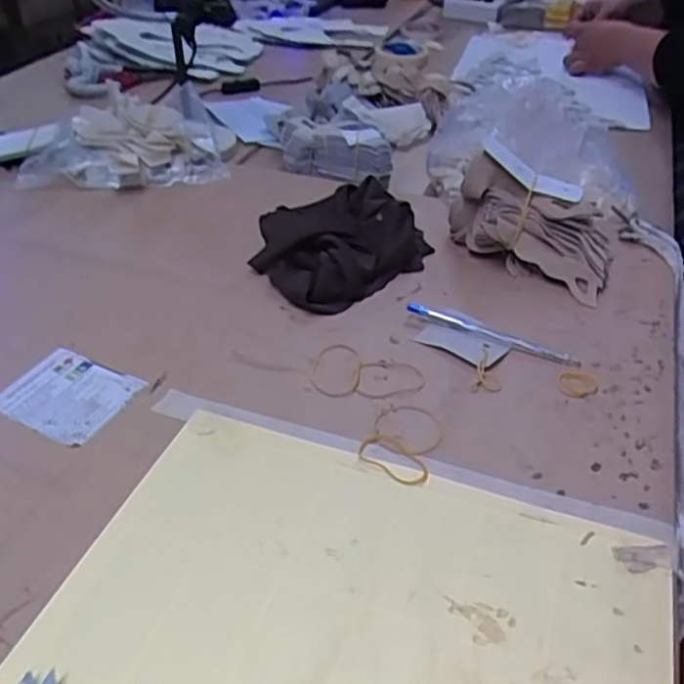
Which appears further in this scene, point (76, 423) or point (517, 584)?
point (76, 423)

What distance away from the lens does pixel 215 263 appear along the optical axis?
606 mm

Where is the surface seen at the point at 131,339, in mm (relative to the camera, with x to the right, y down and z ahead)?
(-166, -2, 536)

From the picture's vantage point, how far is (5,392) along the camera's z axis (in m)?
0.49

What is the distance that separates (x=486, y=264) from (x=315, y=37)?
0.87 metres

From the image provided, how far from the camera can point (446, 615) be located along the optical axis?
1.183ft

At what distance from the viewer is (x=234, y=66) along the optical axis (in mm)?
1123

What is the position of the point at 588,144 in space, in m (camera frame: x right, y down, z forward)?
(0.286, -0.229, 0.786)

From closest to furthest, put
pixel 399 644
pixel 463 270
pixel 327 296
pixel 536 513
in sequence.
pixel 399 644 → pixel 536 513 → pixel 327 296 → pixel 463 270

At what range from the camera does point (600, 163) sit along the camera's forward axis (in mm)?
790

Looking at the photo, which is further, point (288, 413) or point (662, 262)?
point (662, 262)

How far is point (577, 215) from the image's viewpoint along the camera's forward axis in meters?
0.59

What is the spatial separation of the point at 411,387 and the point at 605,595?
0.19 meters

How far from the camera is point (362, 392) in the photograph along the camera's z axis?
1.617ft

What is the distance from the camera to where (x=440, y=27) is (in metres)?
1.37

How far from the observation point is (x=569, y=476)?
43.4 centimetres

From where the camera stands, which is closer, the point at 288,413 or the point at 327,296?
the point at 288,413

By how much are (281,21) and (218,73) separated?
0.31 metres

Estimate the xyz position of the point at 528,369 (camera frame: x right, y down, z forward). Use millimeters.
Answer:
(140, 21, 511)

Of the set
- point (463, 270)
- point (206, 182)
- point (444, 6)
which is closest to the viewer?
point (463, 270)

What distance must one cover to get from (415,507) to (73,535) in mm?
202

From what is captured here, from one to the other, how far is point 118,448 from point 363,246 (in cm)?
28.3

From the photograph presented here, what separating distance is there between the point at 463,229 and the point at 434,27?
0.90 m
